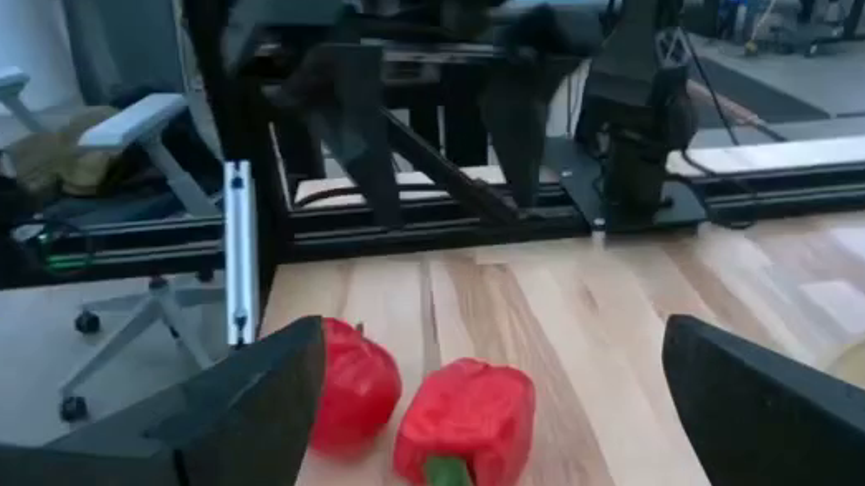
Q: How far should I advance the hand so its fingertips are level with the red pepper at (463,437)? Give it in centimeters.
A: 11.8 cm
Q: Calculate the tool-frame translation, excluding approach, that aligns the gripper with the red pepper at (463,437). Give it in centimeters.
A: left by 0.3 cm, then down by 12.5 cm
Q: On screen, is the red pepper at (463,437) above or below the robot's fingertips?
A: below
